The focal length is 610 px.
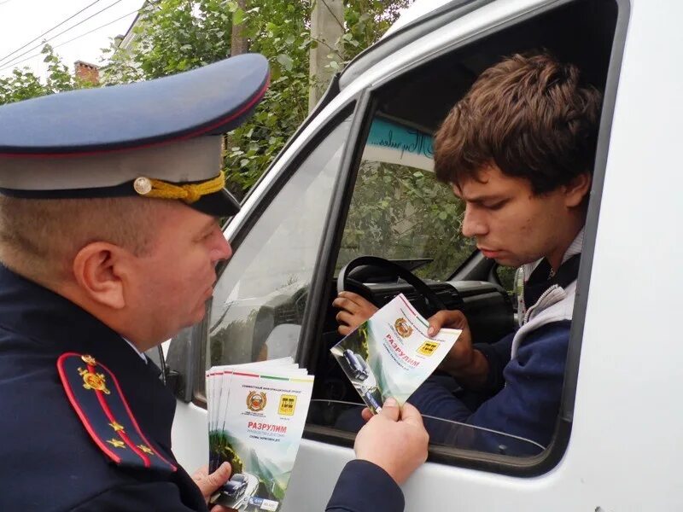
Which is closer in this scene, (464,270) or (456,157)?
(456,157)

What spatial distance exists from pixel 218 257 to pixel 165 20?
8.51m

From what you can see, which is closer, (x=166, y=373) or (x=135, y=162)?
(x=135, y=162)

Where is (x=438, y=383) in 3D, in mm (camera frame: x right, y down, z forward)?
(254, 335, 1601)

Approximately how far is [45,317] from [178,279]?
0.70ft

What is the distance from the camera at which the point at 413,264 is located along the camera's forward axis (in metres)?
2.51

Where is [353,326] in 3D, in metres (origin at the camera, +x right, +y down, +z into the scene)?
(0.03, 0.20, 1.70)

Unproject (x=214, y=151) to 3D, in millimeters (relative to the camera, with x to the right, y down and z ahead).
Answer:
(-222, -183, 1069)

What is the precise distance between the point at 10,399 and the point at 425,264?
199cm

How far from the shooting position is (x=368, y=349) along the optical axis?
1.36 metres

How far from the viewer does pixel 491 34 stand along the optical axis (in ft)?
4.04

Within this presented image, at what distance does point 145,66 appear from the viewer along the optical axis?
29.0 feet

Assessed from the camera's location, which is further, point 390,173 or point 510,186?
point 390,173

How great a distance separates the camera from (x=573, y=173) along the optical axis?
1306 mm

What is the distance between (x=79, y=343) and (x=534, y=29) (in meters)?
1.28

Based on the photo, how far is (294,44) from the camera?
14.9ft

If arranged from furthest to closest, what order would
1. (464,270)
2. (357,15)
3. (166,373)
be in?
(357,15)
(464,270)
(166,373)

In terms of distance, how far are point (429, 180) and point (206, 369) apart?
3.78 feet

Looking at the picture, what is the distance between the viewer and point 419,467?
111 centimetres

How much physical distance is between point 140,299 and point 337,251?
0.62 meters

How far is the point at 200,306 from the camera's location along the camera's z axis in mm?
1128

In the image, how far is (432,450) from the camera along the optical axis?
113cm

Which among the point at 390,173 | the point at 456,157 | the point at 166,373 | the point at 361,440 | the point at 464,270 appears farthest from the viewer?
the point at 464,270
